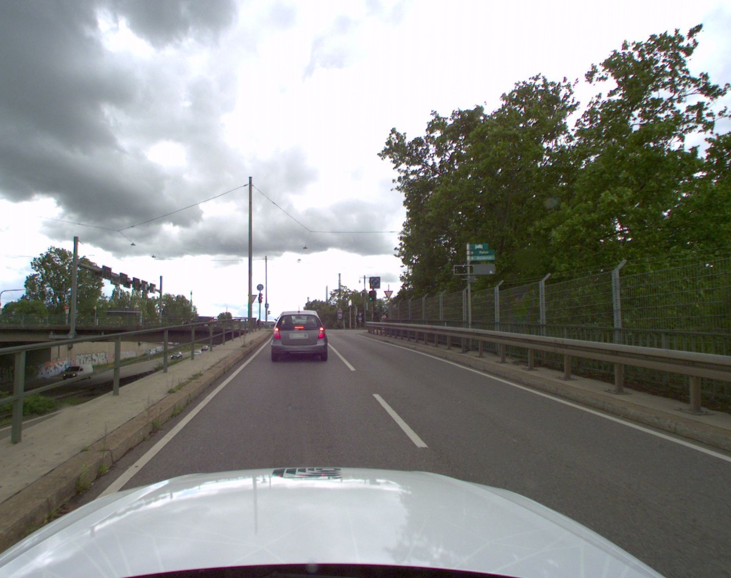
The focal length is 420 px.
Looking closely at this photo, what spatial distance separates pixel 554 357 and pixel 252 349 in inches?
395

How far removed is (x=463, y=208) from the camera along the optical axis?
1841cm

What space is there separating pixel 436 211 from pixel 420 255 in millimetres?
6337

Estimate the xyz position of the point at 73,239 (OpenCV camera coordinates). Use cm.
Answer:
(-2534, -427, 3324)

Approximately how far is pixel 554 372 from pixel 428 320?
1027 centimetres

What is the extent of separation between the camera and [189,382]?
7453mm

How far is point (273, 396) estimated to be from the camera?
286 inches

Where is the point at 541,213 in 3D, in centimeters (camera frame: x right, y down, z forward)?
(704, -301, 1885)

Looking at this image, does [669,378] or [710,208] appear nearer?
[669,378]

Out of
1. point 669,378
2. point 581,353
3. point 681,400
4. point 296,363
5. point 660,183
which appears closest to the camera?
point 681,400

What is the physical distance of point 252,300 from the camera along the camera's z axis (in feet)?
111

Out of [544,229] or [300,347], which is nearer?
[300,347]

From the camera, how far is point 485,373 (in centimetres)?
1051

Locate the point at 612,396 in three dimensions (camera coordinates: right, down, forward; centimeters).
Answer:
(376, 167, 719)

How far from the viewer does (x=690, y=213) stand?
16.2m

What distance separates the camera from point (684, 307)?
302 inches

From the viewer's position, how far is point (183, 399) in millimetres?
6335

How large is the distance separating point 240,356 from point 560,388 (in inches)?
341

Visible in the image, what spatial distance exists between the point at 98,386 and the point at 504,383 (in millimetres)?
42167

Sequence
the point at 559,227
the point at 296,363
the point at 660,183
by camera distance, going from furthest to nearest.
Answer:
the point at 660,183, the point at 559,227, the point at 296,363

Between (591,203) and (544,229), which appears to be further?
(544,229)

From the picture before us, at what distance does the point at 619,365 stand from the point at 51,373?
6729 centimetres

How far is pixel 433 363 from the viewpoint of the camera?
1225 cm
